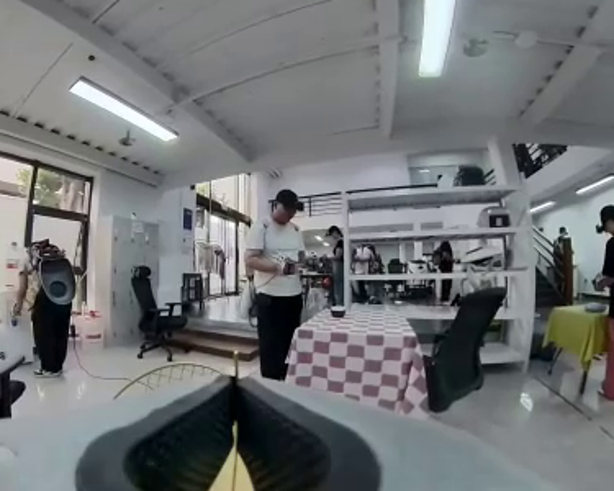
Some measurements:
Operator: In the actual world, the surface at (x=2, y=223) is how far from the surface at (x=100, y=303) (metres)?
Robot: ~1.9 meters.
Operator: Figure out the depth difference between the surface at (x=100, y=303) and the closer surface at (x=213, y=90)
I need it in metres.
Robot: ~0.6 meters.
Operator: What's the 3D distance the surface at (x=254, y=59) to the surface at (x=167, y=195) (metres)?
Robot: ~3.5 meters.
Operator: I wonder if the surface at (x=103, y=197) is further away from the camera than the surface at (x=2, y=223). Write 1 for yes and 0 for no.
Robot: 1
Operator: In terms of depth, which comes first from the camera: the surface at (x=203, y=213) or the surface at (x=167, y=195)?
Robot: The surface at (x=167, y=195).
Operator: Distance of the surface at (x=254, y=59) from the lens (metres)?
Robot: ~2.0 meters.
